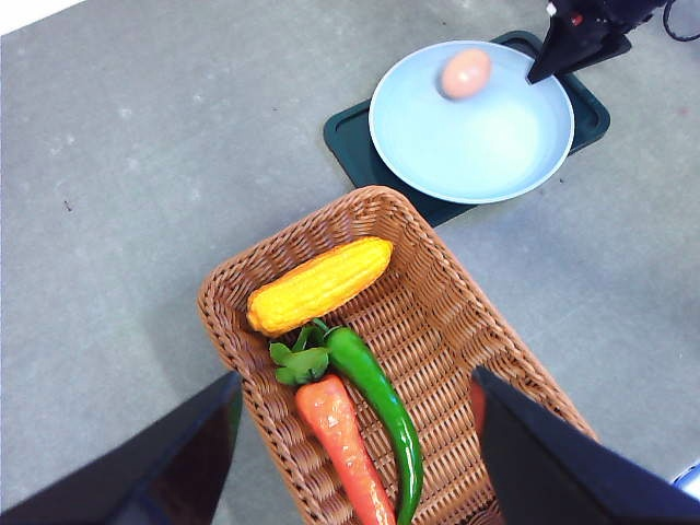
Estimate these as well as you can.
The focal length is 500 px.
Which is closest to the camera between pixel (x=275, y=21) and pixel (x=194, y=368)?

pixel (x=194, y=368)

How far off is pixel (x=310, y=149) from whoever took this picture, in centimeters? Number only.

53.6

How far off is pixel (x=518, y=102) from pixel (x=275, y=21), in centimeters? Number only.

31.3

